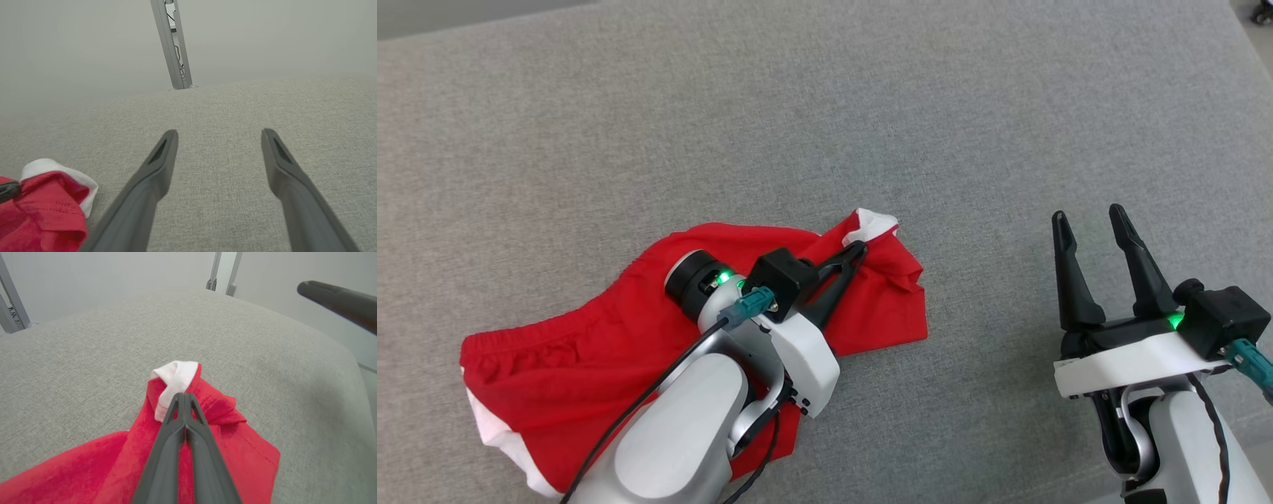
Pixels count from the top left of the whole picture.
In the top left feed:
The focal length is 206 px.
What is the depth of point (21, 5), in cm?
53.7
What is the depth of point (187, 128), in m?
0.270
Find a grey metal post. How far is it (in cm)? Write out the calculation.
Pixel: (166, 20)
Opposite edges: (155, 20), (180, 15)
Size in pixels = sqrt((180 - 155)**2 + (20 - 15)**2) = 25 px
Physical size ~ 7.2 cm
Distance = focal length * physical size / size in pixels = 206 * 7.2 / 25 = 59.3 cm
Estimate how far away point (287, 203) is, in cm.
7.5
